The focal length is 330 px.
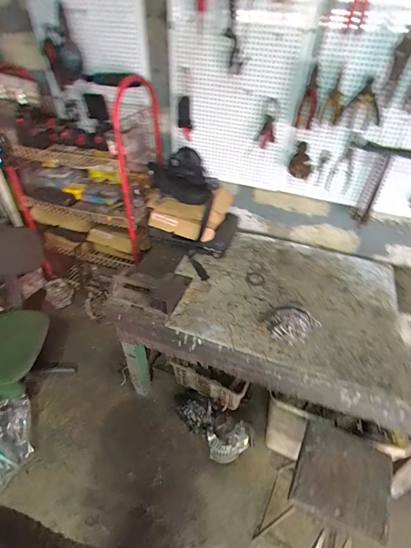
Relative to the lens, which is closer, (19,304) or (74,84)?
(74,84)

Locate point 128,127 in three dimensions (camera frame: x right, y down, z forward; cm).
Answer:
(-32.9, -62.4, 138.7)

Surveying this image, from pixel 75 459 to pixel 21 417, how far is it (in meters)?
0.30

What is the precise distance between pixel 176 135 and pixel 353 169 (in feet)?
2.49

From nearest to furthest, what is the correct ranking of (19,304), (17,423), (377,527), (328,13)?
1. (377,527)
2. (328,13)
3. (17,423)
4. (19,304)

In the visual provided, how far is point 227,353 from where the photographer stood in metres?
1.14

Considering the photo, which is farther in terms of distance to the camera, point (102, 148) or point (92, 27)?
point (102, 148)

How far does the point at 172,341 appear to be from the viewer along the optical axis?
1.24 metres

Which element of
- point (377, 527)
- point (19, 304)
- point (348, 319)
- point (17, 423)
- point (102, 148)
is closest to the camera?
point (377, 527)

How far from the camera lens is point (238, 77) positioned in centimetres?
121.5

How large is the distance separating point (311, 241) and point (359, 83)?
710mm

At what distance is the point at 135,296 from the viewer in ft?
4.24

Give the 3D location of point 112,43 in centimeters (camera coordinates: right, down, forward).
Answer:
(-34.0, -84.3, 119.0)

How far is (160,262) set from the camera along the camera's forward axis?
153.6cm

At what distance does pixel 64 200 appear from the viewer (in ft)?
5.65

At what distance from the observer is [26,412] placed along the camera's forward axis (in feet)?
4.74

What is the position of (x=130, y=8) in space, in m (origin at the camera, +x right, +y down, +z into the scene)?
(-0.246, -0.871, 1.067)

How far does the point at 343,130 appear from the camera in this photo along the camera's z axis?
1194 mm

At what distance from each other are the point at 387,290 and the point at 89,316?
1571 millimetres

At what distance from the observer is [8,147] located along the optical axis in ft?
5.05

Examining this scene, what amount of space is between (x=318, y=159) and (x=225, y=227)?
51.4 cm

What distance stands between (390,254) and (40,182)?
187.6cm
